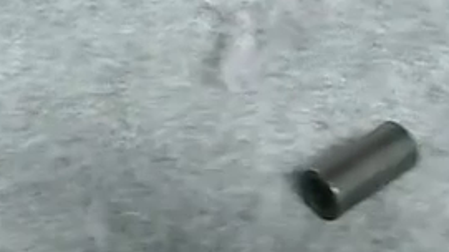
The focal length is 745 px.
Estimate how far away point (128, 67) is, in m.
0.284
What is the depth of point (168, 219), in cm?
23.8
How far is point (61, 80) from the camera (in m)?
0.283
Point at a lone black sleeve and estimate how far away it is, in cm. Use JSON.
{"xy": [358, 166], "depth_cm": 22.7}
